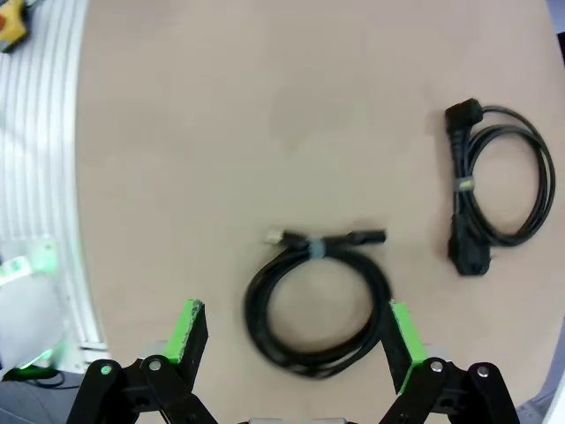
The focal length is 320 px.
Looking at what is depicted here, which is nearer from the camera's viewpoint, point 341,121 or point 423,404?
point 423,404

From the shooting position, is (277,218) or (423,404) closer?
(423,404)

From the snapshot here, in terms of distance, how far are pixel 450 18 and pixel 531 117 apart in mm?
147

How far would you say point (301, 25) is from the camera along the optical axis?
0.850ft

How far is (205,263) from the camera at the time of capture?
0.919ft

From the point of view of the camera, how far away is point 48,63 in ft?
1.25

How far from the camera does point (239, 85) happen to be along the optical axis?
0.26 metres

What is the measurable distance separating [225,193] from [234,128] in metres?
0.06

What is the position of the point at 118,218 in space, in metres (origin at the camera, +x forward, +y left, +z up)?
(0.272, 0.154, 0.001)

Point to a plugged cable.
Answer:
[494, 190]

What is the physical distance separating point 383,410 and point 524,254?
0.24 metres

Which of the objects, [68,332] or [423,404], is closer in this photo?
[423,404]

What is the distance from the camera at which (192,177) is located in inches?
10.68

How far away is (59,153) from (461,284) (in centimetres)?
57.0

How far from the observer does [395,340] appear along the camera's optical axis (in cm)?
11.4

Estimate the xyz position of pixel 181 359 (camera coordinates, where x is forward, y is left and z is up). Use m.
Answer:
(0.097, 0.034, -0.047)

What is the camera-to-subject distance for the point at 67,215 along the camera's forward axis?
41.2 centimetres

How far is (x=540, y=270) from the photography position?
0.30 meters
